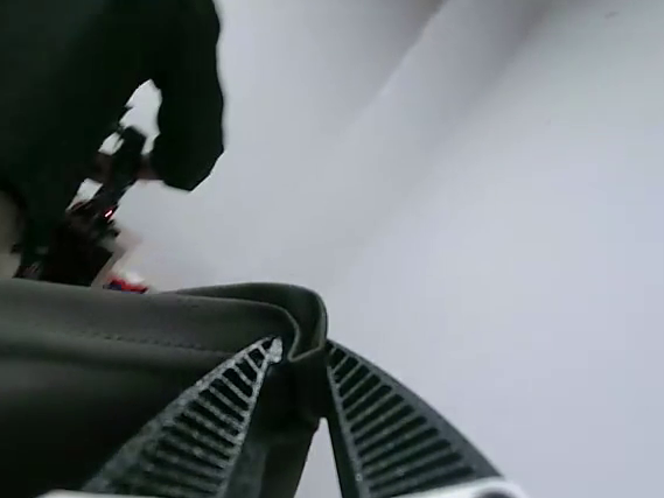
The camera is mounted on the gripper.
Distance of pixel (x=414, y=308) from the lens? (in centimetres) approximately 103.9 cm
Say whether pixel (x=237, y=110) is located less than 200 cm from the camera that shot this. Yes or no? yes
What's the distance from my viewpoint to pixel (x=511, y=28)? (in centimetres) approximately 148.1 cm
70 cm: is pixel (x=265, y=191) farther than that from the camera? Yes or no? yes
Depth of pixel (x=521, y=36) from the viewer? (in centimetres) approximately 143.4 cm
